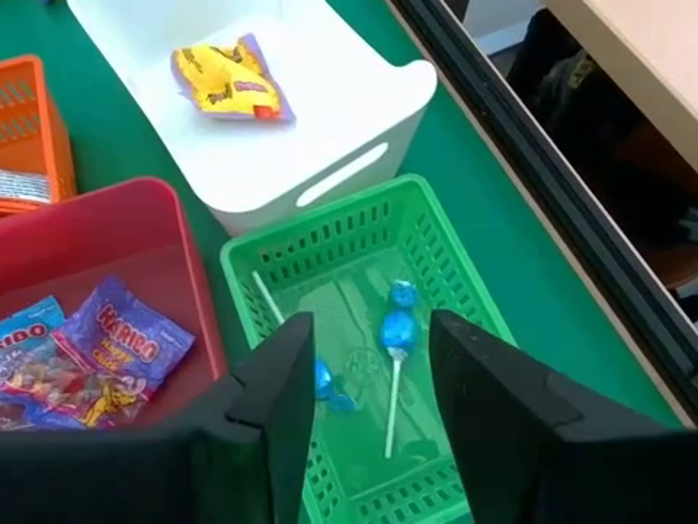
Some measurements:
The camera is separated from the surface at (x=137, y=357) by 256mm.
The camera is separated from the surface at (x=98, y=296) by 259mm.
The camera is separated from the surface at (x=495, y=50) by 1308mm.
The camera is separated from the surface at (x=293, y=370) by 76mm.
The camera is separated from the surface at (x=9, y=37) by 353mm.
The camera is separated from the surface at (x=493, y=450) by 75mm.
